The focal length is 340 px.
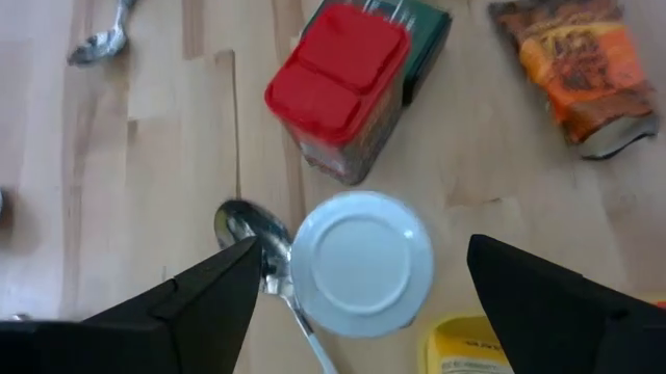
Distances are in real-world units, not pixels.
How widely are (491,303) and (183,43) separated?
281 mm

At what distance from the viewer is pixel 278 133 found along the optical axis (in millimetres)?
235

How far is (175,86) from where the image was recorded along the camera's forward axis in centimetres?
25.7

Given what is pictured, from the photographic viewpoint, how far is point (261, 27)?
0.26 meters

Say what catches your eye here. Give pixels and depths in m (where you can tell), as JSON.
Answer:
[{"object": "red-lidded spice tin", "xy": [344, 88], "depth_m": 0.146}, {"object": "metal spoon", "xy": [265, 249]}, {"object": "white round lid", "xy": [361, 263], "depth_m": 0.103}]

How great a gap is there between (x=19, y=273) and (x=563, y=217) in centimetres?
36.3

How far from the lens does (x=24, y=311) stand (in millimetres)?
228

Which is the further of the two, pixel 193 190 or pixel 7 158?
pixel 7 158

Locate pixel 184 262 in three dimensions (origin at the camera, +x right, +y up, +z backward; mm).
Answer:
(-100, -48, -222)

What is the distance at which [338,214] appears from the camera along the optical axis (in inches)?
4.24

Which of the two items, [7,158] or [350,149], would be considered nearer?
[350,149]

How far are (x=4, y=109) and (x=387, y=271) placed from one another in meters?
0.35

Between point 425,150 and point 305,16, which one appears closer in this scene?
point 425,150

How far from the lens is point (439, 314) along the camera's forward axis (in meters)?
0.19

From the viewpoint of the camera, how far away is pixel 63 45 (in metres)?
0.28

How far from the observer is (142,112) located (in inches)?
10.03

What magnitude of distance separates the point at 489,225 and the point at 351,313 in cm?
13.6

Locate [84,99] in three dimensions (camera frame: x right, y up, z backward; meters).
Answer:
(-0.200, 0.073, -0.265)
